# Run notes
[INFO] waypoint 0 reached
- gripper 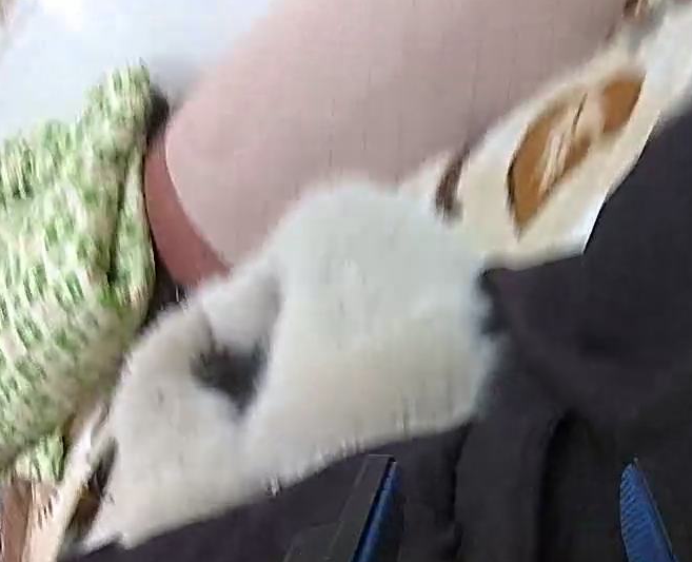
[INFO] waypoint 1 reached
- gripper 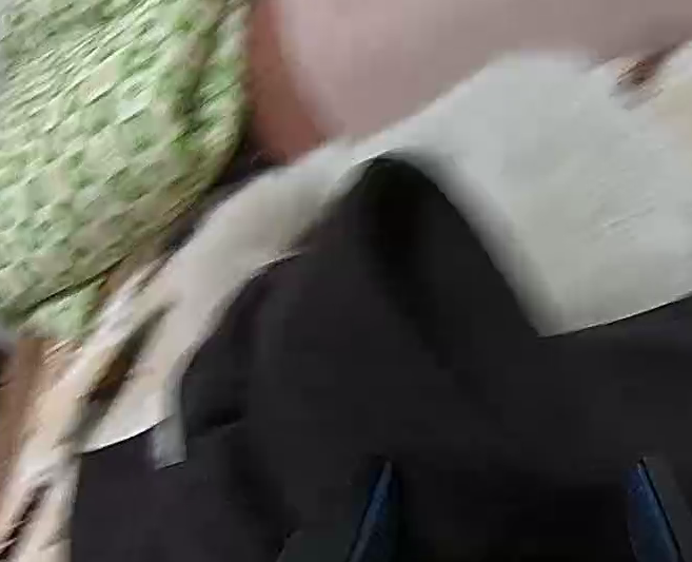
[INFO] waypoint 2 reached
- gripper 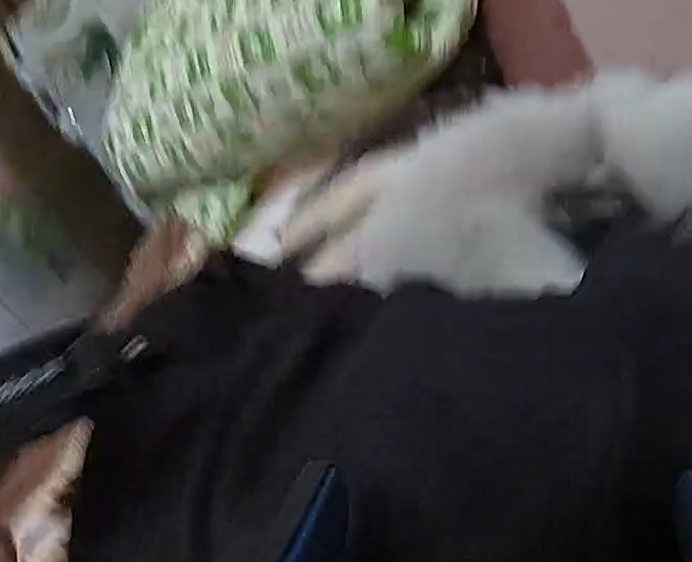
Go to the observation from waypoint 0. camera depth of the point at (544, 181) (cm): 43.1
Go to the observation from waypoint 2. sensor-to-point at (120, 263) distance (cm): 114.2
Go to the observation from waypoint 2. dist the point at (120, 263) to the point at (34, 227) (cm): 17.8
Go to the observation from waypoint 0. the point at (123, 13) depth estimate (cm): 86.1
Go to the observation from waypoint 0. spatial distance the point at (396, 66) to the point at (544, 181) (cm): 23.8
